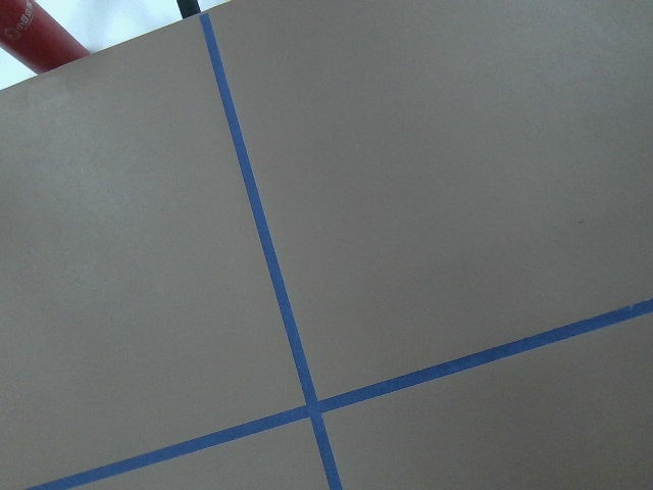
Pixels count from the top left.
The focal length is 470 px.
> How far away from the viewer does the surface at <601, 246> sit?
38.8 cm.
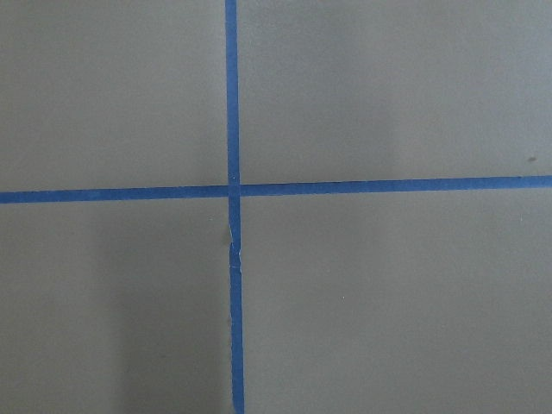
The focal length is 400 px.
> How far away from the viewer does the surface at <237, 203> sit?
34.7 cm.
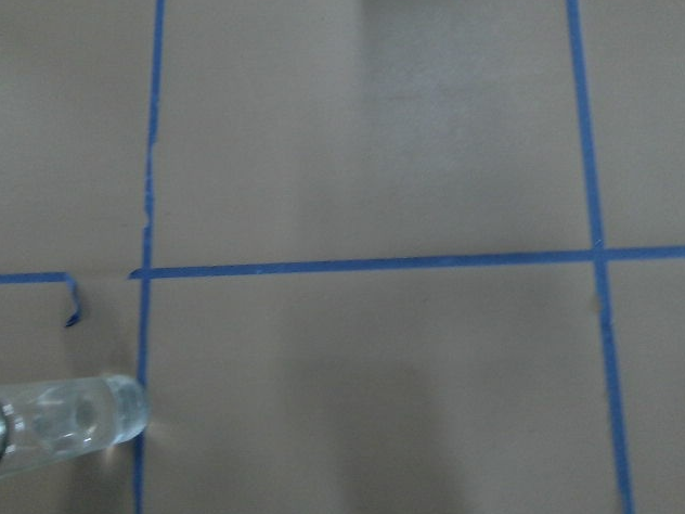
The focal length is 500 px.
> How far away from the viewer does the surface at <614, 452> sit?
38.5 cm.
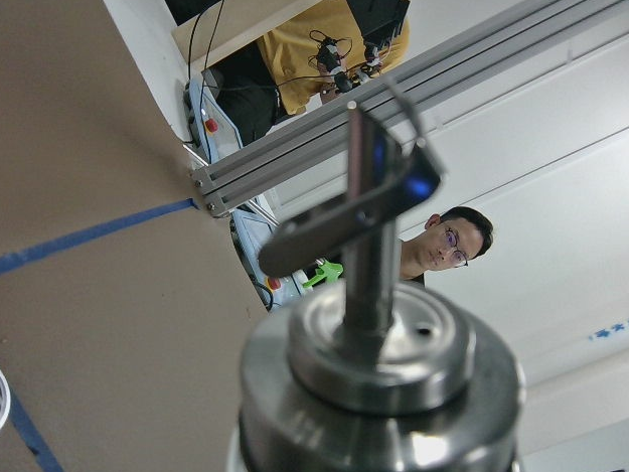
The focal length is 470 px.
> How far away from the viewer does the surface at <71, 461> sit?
26.6 cm.
